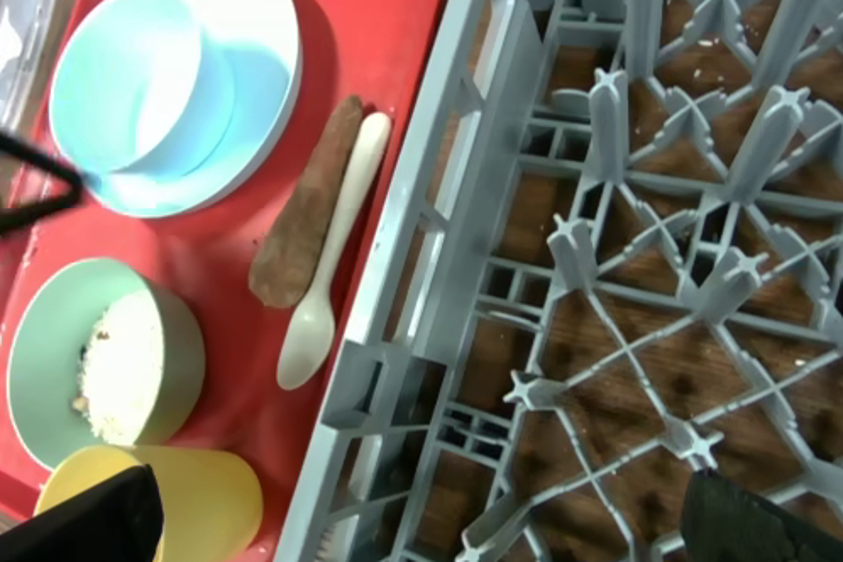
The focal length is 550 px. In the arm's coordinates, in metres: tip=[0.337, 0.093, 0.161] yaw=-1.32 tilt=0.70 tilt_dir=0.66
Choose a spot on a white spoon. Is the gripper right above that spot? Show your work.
White spoon: at (312, 330)
Where the gripper would land: (538, 442)
Offset right in the picture ≈ -0.117 m
Offset up in the picture ≈ 0.055 m
Picture right, in the arm's axes = (cos(yaw), sin(yaw)) = (cos(-1.32), sin(-1.32)) = (0.248, -0.969)
Picture up, in the arm's axes = (-sin(yaw), cos(yaw)) = (0.969, 0.248)
Move = offset right × picture right + offset up × picture up = -0.117 × (0.248, -0.969) + 0.055 × (0.969, 0.248) = (0.024, 0.127) m
Target = tip + move = (0.337, 0.093) + (0.024, 0.127) = (0.361, 0.220) m
Distance to move = √(0.024² + 0.127²) = 0.129 m
Lined up (within 0.02 m)? 0.129 ≥ 0.02, so no
